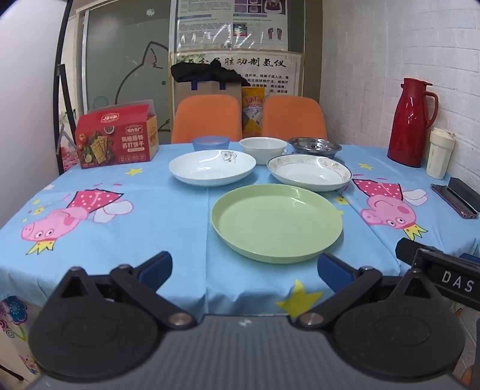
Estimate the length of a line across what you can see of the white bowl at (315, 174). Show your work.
Physical span ≈ 17.0 cm
Opposite edges: (267, 167), (351, 178)
Span in pixels = √((351 − 267)² + (178 − 167)²) = 85 px
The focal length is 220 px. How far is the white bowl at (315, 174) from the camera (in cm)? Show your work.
Depth = focal length × physical span / span in pixels = 220 × 17.0 / 85 = 44.0 cm
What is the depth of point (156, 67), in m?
1.317
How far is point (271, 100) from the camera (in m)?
1.093
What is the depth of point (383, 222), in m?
0.306
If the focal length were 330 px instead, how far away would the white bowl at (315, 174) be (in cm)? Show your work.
Depth = focal length × physical span / span in pixels = 330 × 17.0 / 85 = 66.0 cm
